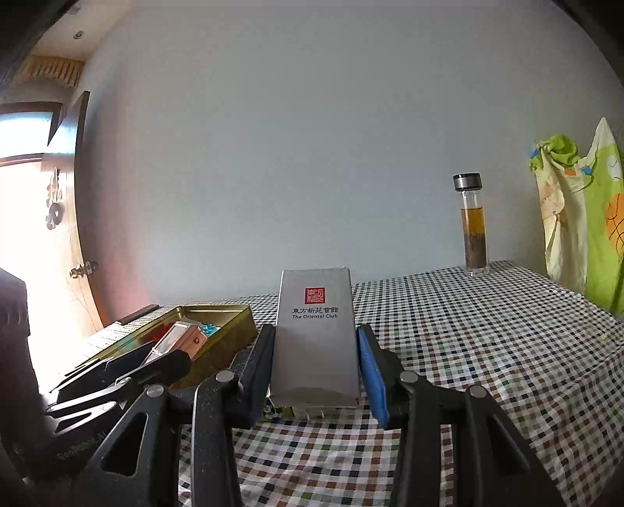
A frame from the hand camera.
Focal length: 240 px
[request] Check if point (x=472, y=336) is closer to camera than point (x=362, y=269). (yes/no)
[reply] Yes.
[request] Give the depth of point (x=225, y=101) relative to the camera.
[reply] 0.515 m.
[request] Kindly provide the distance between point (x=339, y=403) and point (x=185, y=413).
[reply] 0.065 m.
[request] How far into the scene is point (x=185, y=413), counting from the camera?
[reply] 0.061 m.
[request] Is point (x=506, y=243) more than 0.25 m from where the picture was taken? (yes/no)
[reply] Yes.
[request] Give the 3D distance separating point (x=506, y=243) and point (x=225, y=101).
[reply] 0.831 m.
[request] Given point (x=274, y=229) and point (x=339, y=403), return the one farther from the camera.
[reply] Point (x=274, y=229).
